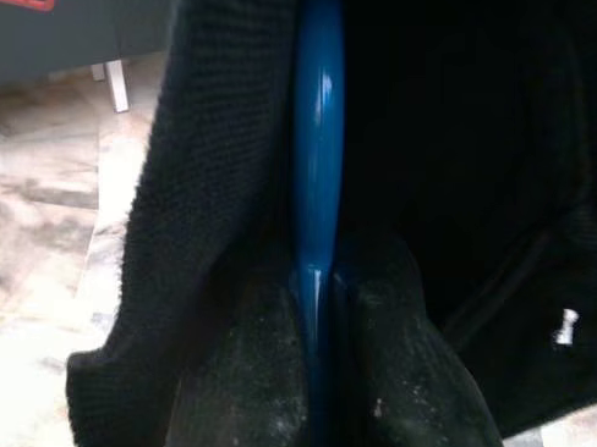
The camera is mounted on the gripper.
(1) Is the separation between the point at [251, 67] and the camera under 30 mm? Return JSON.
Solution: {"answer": false}
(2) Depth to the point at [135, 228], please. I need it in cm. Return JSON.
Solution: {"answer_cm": 6.4}
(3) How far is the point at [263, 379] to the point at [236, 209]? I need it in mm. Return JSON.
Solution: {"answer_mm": 27}
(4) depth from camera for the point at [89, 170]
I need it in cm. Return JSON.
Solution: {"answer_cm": 111.2}
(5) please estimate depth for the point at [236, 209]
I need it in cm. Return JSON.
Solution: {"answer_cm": 7.3}
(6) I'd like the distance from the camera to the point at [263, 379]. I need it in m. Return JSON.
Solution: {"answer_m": 0.056}
